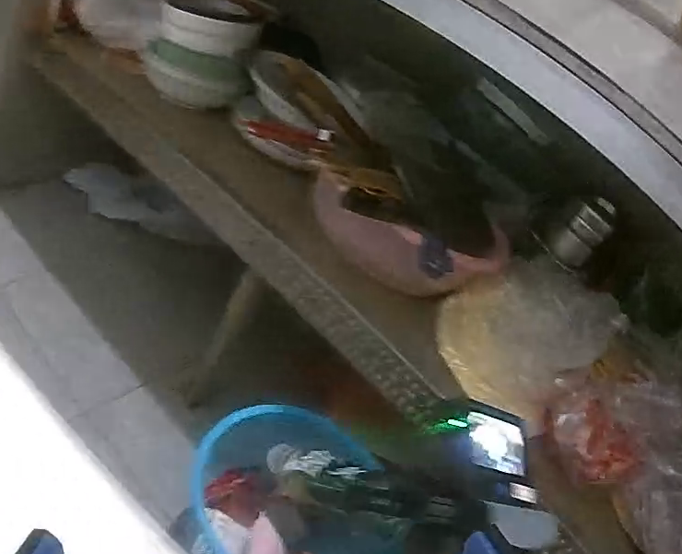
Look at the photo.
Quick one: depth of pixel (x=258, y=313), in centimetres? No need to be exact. 76 centimetres
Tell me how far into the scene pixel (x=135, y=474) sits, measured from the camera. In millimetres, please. 716 millimetres
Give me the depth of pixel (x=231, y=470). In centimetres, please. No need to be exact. 66 centimetres
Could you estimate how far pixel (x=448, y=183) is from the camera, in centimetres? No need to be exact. 73 centimetres
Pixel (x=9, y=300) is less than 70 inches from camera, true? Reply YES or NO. YES
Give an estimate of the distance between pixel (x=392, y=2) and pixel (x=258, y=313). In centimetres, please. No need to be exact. 45 centimetres
